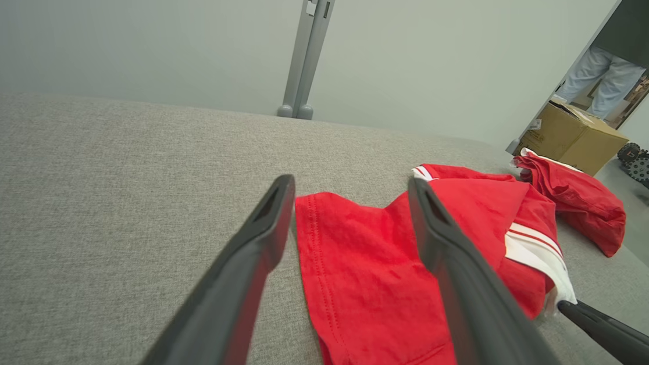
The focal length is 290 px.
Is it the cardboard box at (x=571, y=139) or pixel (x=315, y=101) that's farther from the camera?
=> The cardboard box at (x=571, y=139)
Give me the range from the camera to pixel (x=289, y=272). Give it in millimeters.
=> 209 millimeters
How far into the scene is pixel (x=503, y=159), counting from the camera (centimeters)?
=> 53.8 centimeters
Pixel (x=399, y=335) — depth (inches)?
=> 7.2 inches
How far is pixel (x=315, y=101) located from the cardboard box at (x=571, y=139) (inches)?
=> 36.7 inches
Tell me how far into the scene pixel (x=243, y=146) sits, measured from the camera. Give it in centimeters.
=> 31.6 centimeters
